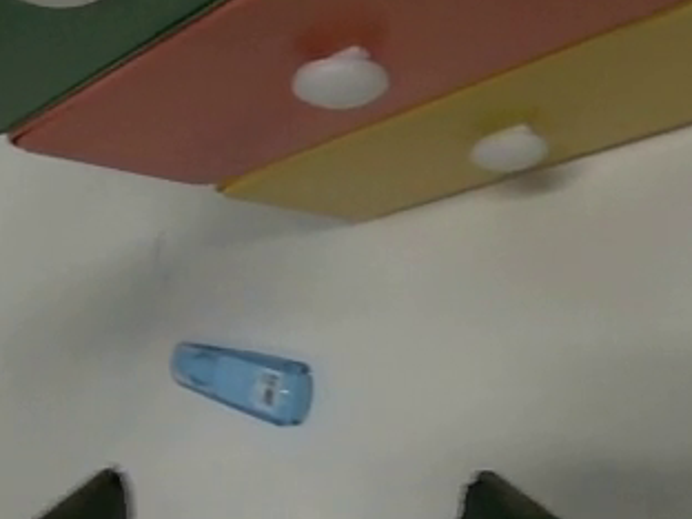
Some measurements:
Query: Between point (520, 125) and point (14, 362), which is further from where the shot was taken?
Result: point (14, 362)
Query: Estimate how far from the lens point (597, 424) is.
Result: 27.0 cm
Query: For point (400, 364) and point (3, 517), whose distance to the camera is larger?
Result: point (3, 517)
